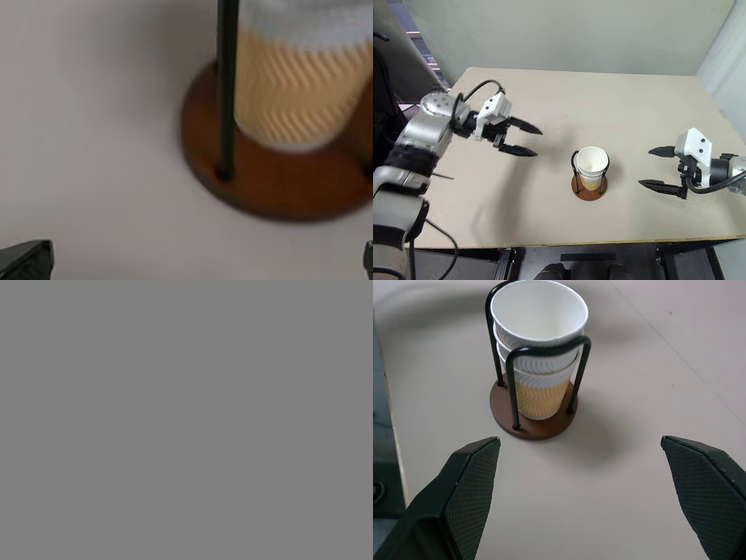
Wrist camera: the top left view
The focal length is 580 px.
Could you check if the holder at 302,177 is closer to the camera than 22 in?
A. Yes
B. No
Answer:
A. Yes
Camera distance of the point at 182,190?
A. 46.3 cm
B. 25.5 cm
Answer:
B. 25.5 cm
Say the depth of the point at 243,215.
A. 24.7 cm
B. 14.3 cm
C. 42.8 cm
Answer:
A. 24.7 cm
